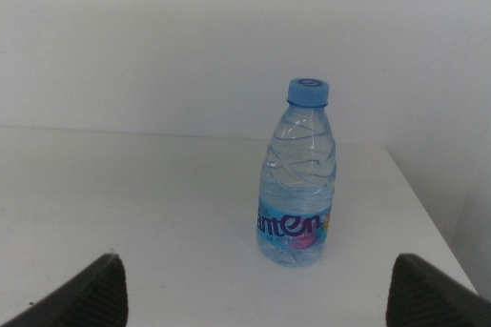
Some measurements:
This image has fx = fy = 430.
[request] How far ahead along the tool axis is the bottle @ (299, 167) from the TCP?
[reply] Something like 23.2cm.
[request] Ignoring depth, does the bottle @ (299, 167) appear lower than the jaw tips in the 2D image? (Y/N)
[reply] N.
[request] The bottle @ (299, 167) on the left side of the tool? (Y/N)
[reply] N
